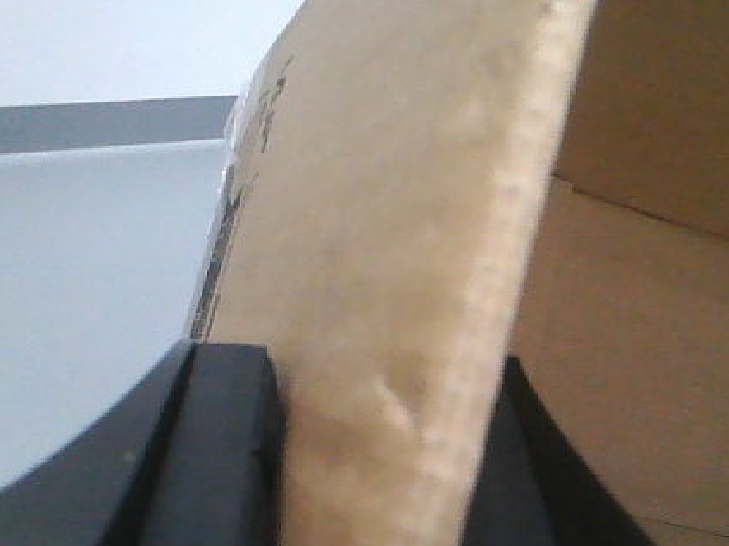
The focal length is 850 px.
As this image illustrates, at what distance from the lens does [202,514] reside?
0.263 feet

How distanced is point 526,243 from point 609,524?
1.09 inches

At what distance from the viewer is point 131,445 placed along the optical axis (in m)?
0.084

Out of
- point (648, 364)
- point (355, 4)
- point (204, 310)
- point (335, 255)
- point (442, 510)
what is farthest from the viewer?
point (648, 364)

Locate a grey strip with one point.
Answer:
[12, 133]

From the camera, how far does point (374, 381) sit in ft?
0.261

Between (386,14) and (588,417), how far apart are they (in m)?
0.275

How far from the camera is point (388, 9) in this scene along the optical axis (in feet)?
0.395

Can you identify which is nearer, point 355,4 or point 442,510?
point 442,510

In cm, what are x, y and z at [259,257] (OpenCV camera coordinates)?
(-2.0, -0.3, 16.0)

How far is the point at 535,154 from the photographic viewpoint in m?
0.075

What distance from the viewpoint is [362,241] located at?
0.096 metres

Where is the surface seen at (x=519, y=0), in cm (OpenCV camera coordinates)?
(1.5, -2.6, 8.1)

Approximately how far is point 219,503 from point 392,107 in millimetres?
49

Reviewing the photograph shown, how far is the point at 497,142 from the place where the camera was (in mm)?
77

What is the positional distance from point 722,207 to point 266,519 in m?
0.325

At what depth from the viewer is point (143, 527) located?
78mm

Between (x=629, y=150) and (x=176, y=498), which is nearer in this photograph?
(x=176, y=498)
